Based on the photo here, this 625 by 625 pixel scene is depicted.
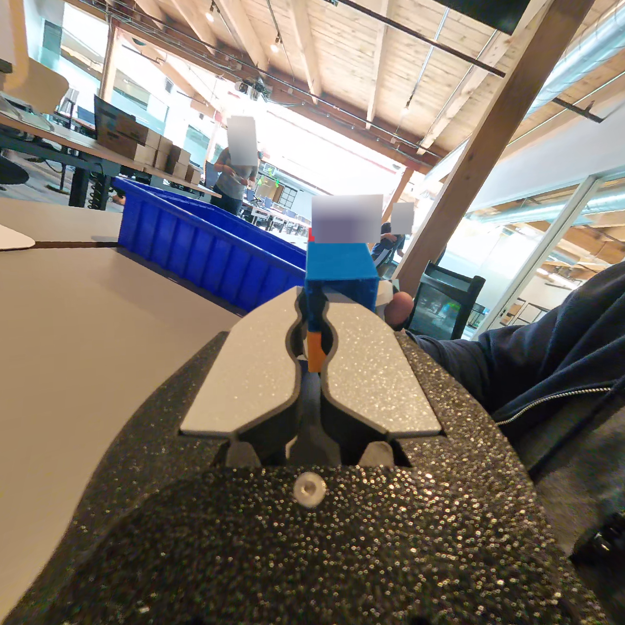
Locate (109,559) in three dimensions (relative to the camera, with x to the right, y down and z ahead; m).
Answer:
(-0.032, 0.038, 0.041)

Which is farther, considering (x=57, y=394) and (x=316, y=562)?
(x=57, y=394)

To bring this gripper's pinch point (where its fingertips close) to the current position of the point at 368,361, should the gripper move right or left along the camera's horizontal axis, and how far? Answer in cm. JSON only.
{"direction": "right", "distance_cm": 1.8}

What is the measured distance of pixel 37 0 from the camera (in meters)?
4.491

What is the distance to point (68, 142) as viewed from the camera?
4.612 ft

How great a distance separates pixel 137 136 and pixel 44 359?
278.4cm

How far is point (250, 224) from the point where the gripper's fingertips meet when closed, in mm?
553

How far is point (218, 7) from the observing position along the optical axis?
4.249 metres

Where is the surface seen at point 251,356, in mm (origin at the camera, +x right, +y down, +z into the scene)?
(-20, 14, 84)

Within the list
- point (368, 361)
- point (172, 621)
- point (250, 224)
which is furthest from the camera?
point (250, 224)

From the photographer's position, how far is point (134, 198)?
0.406m

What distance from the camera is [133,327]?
26.3 cm

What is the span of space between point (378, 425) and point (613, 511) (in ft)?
0.920

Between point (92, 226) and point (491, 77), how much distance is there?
4.642 m

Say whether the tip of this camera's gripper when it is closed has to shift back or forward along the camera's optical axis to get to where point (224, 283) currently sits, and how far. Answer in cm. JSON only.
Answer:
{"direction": "forward", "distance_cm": 27.3}

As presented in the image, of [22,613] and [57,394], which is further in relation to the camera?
[57,394]

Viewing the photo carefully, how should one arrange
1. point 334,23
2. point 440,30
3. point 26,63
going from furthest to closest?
point 334,23
point 440,30
point 26,63

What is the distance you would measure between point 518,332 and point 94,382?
51.9cm

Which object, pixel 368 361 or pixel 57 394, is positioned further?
pixel 57 394

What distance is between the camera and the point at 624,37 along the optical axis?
1486mm

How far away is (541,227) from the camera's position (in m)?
3.304

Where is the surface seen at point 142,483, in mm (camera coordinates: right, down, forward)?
(-35, 35, 53)

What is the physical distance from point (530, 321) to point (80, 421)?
16.737 feet

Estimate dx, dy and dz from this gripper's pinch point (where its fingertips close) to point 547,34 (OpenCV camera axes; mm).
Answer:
(1216, -1428, 1216)

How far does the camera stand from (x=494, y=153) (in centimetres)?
150.9

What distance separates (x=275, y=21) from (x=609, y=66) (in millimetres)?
4295

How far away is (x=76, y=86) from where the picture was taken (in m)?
4.800
